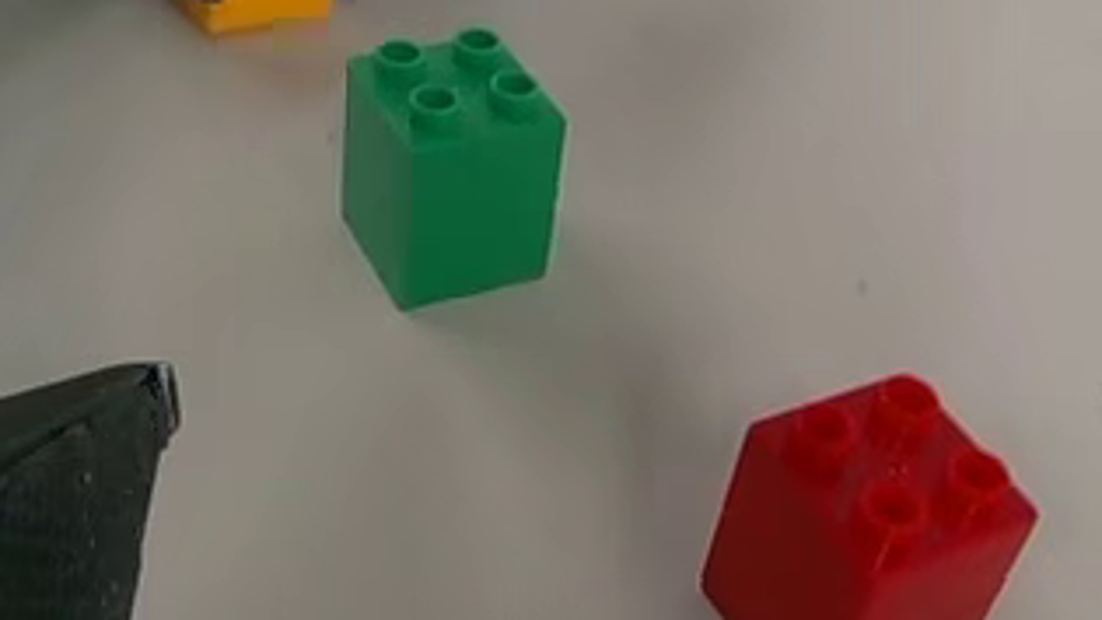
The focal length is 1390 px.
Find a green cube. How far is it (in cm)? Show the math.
Location: (456, 138)
Opposite edges: (454, 40), (454, 295)
Span in the image = 295 - 40 = 255 px
Physical span ≈ 4.8 cm
Depth = focal length * physical span / span in the image = 1390 * 4.8 / 255 = 26.2 cm
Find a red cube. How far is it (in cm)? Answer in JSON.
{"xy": [876, 527], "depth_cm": 18.7}
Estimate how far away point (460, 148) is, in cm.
24.4
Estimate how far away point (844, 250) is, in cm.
30.3
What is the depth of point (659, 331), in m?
0.277
